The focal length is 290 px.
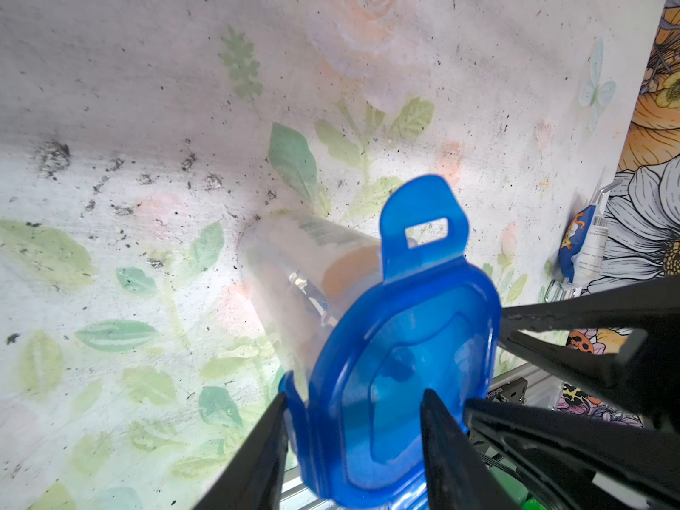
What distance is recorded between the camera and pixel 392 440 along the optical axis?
10.4 cm

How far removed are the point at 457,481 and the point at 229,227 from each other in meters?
0.176

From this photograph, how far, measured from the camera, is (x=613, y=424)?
3.47 inches

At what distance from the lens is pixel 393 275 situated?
0.089 m

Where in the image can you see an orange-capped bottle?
(349, 270)

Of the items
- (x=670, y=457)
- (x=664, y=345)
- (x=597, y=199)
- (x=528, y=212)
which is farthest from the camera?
(x=597, y=199)

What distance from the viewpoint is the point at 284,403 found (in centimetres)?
9.1

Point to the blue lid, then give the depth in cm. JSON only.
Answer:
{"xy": [400, 348], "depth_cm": 9.3}

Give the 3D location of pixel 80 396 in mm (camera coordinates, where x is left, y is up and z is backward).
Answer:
(150, -77, -179)

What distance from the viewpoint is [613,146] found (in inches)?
18.31

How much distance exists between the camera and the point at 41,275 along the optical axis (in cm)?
15.7

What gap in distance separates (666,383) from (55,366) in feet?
1.002

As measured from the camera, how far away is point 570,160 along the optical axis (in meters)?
0.402

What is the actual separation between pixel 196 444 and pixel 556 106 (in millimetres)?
512

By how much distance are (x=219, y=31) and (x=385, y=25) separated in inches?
4.78

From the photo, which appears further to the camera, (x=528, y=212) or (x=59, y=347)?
(x=528, y=212)

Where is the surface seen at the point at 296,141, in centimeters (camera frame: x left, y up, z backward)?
(3.0, 7.5, -20.1)

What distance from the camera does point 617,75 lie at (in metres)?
0.412

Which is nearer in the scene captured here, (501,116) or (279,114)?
(279,114)
